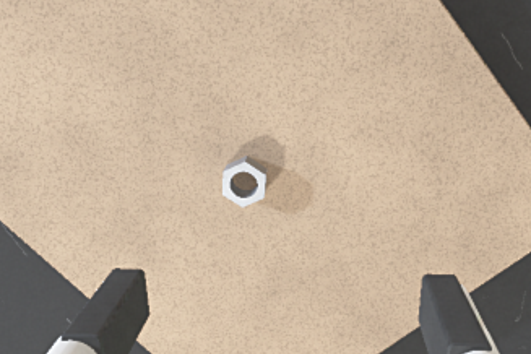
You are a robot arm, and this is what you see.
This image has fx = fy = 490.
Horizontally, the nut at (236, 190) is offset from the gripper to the left.
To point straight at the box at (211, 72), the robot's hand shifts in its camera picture up.
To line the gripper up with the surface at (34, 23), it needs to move 4 in left.
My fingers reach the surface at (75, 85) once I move 4 in left, 2 in up and 4 in forward.
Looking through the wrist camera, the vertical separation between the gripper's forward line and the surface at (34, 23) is 3 in up.
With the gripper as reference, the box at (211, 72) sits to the left.
